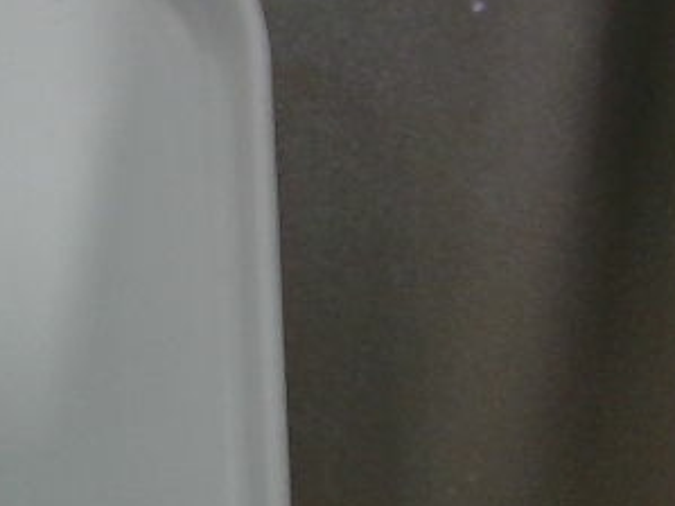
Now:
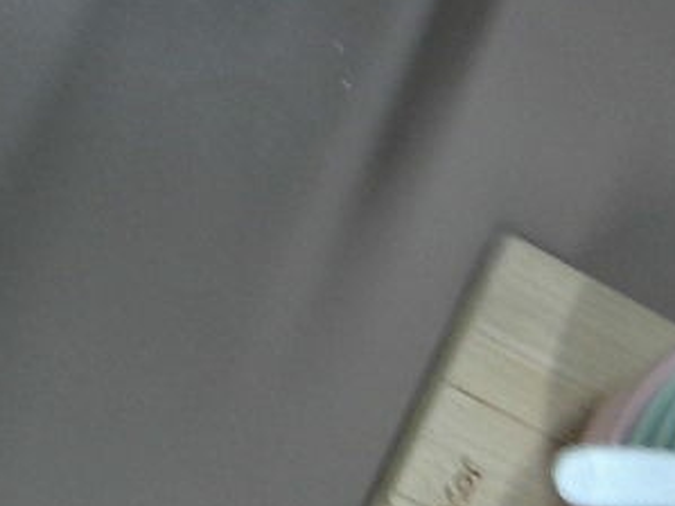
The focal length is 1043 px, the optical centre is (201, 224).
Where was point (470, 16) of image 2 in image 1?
out of view
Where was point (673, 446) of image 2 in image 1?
out of view
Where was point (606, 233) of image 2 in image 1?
out of view
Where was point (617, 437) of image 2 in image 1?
out of view
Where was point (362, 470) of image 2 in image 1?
out of view
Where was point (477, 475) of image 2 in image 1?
out of view
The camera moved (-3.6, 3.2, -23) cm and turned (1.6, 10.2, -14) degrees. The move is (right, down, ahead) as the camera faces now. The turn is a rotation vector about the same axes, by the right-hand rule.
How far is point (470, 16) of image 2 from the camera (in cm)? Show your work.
Match in image 1: out of view, so can't triangulate
Depth by eye ~ 41.9 cm
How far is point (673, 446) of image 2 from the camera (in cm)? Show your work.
Match in image 1: out of view, so can't triangulate
Depth by eye ~ 30.8 cm
